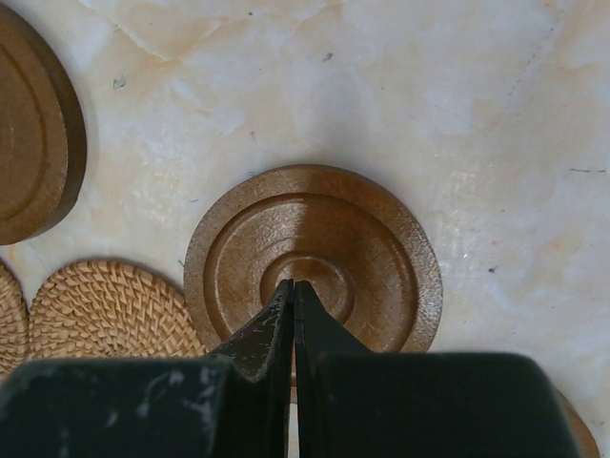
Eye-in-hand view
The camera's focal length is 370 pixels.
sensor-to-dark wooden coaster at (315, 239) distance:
15 cm.
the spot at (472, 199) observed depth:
15 cm.
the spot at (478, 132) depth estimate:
14 cm.
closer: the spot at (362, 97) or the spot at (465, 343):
The spot at (362, 97).
